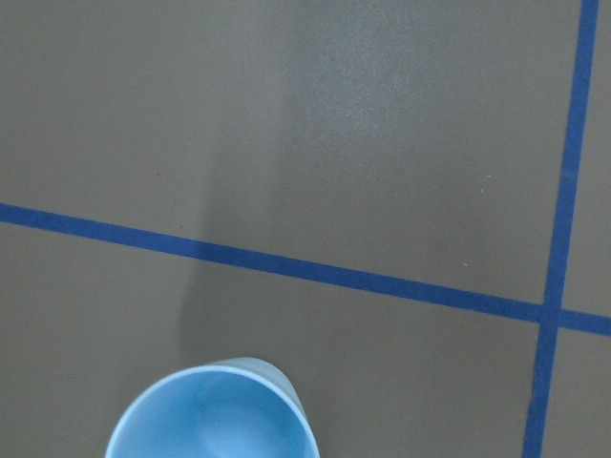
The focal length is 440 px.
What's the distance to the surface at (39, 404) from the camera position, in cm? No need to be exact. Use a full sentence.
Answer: Along the camera's viewing axis, the surface at (39, 404) is 24 cm out.
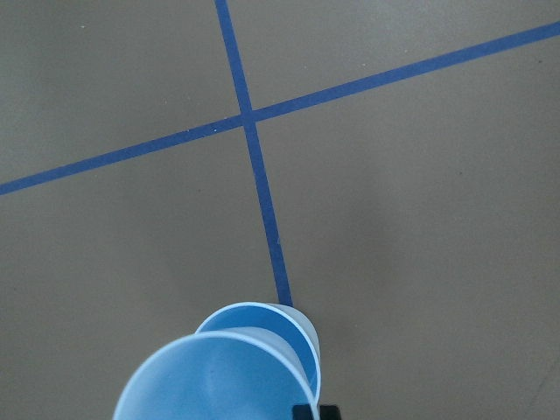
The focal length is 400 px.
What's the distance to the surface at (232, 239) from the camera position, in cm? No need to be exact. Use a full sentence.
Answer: Along the camera's viewing axis, the surface at (232, 239) is 32 cm out.
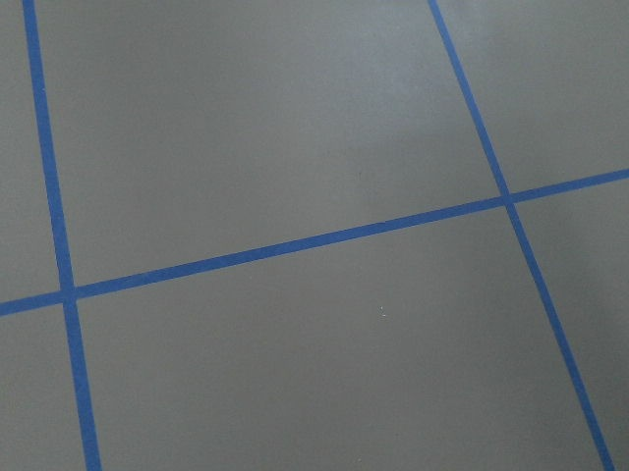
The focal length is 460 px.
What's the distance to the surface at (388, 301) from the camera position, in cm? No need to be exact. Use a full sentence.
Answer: Along the camera's viewing axis, the surface at (388, 301) is 41 cm out.
